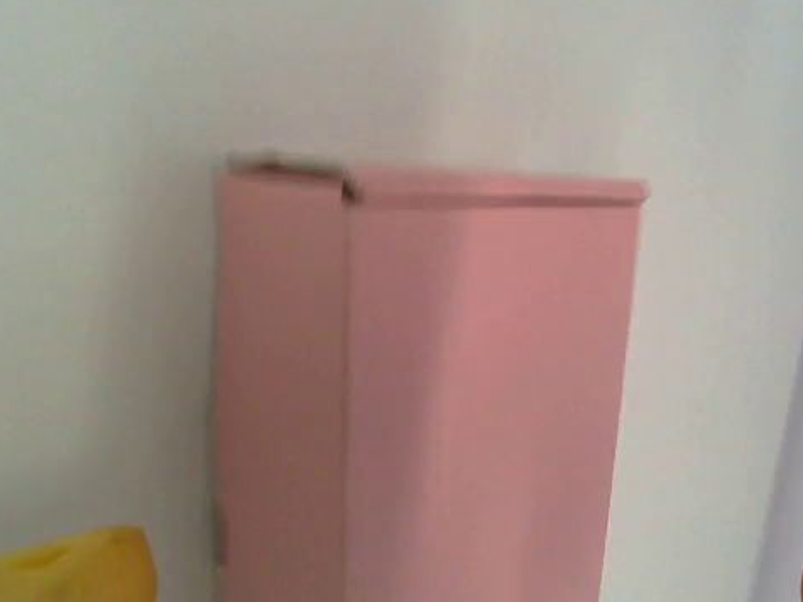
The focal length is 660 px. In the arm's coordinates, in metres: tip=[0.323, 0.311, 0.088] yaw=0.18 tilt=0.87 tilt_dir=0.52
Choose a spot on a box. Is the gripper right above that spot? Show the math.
Box: pixel (421, 325)
Spot straight below the gripper: (309, 466)
Gap right in the image ~ 0.016 m
Gap up in the image ~ 0.027 m
Image right, in the arm's axes = (cos(yaw), sin(yaw)) = (cos(0.18), sin(0.18)) = (0.984, 0.179)
Image up, in the arm's axes = (-sin(yaw), cos(yaw)) = (-0.179, 0.984)
Move = gap right * image right + gap up * image up = 0.016 * (0.984, 0.179) + 0.027 * (-0.179, 0.984) = (0.011, 0.029) m
Target = tip + move = (0.323, 0.311) + (0.011, 0.029) = (0.334, 0.340) m
Distance to move = sqrt(0.011**2 + 0.029**2) = 0.031 m
Lined up (within 0.02 m)? 0.031 >= 0.02, so no
